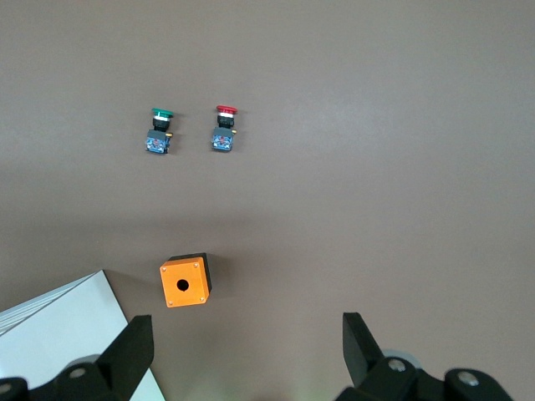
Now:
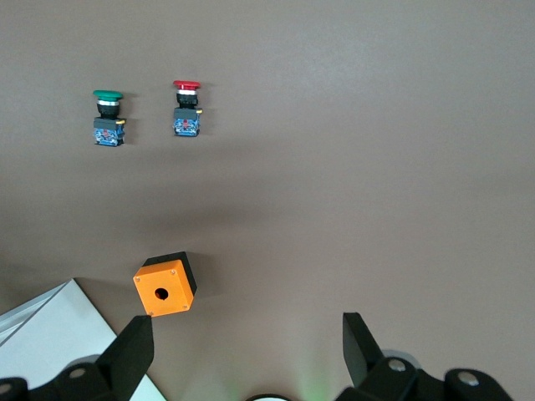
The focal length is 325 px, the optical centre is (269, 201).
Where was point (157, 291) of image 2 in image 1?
[179, 282]
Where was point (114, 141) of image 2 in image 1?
[162, 149]
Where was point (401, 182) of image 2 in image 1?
[398, 204]
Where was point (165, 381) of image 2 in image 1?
[168, 383]
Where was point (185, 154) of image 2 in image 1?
[218, 166]
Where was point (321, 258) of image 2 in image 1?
[326, 268]
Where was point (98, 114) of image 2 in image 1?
[152, 127]
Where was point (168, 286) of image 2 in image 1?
[189, 278]
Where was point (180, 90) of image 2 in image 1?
[221, 113]
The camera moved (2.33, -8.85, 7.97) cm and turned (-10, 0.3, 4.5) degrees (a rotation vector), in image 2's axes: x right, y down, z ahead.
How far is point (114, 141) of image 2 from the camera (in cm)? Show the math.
In image 1: (162, 149)
Lens distortion: small
Corrected for the turn = (162, 149) rotated by (10, -0.3, -4.5) degrees = (149, 98)
Disparity in y = 98 - 141 = -43 px
Pixels from centre = 98 - 201 = -103 px
Depth = (focal length × move down - pixels from centre × move ahead) / disparity = (325 × (-8.85) - (-103) × 7.97) / (-43) = (-2876.25 - (-820.91)) / (-43) = -2055.34 / (-43) = 47.8 cm
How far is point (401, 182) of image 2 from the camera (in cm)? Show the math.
In image 1: (398, 204)
Lens distortion: small
Corrected for the turn = (398, 204) rotated by (10, -0.3, -4.5) degrees = (396, 137)
Disparity in y = 137 - 182 = -45 px
Pixels from centre = 137 - 201 = -64 px
Depth = (focal length × move down - pixels from centre × move ahead) / disparity = (325 × (-8.85) - (-64) × 7.97) / (-45) = (-2876.25 - (-510.08)) / (-45) = -2366.17 / (-45) = 52.6 cm
